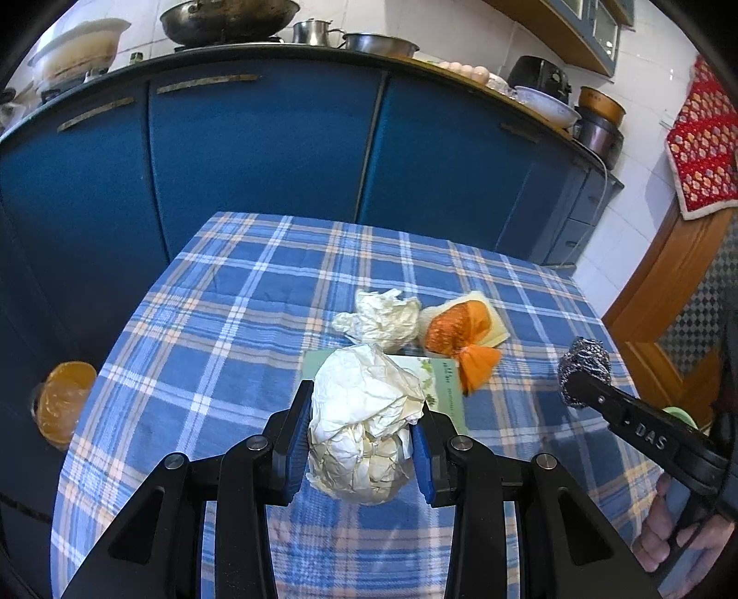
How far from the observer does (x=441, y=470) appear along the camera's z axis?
0.07 m

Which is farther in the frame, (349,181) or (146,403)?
(349,181)

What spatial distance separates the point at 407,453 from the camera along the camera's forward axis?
0.10 metres

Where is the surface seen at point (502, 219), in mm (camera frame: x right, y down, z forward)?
(395, -270, 705)

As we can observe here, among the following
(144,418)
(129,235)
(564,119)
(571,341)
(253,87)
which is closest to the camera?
(144,418)

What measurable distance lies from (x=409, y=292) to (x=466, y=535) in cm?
24.2

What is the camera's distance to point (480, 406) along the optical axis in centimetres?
19.5

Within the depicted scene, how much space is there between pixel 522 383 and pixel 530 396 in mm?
15

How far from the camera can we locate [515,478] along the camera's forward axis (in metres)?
0.06

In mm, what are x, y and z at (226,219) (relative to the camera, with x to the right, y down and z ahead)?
(-178, -125, 328)

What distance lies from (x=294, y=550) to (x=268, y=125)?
1.639 ft

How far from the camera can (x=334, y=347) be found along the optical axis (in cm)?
21.5

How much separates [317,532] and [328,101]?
51.8 cm

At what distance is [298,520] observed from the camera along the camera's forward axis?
124 mm

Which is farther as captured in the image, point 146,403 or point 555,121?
point 555,121

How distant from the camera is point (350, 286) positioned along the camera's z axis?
0.27 m

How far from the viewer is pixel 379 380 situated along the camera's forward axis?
3.85 inches

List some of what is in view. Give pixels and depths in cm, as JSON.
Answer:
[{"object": "smaller crumpled paper wad", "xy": [383, 318], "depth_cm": 17.4}]
